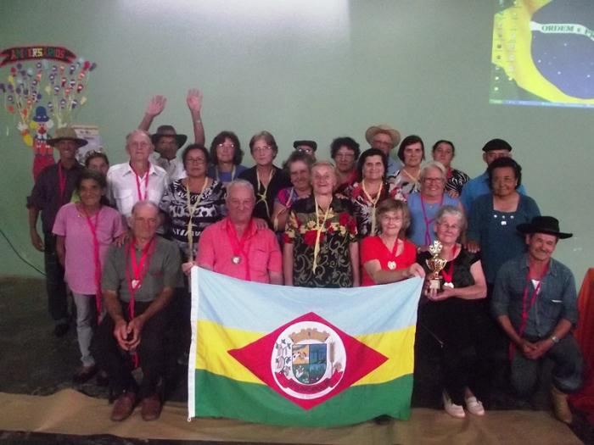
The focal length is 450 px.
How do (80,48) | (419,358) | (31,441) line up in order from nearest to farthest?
1. (31,441)
2. (419,358)
3. (80,48)

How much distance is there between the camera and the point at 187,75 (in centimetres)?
479

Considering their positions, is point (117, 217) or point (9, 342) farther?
point (9, 342)

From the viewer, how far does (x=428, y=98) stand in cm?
473

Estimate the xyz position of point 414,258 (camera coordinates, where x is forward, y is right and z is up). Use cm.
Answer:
(274, 71, -22)

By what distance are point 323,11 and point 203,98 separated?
1.54 meters

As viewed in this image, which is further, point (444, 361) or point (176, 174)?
point (176, 174)

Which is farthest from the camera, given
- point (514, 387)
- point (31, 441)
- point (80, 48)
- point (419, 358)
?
point (80, 48)

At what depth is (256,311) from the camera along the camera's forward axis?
2.42m

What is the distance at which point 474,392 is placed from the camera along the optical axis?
278cm

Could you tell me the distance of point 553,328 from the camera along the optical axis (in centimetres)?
275

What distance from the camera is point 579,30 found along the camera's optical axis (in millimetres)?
4535

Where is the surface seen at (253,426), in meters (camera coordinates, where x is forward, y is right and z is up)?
(2.48, -0.24, -1.12)

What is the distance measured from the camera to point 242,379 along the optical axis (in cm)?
240

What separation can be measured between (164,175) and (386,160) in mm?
1628

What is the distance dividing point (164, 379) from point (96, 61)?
3612 millimetres

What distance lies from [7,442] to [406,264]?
7.71 ft

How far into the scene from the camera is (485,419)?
8.57ft

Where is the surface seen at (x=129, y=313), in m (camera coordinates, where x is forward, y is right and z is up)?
(2.73, -1.01, -0.55)

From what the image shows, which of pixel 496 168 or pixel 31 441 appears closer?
pixel 31 441

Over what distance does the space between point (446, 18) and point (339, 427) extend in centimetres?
405

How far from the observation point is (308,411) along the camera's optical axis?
2395 mm

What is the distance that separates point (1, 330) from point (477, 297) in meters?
3.77
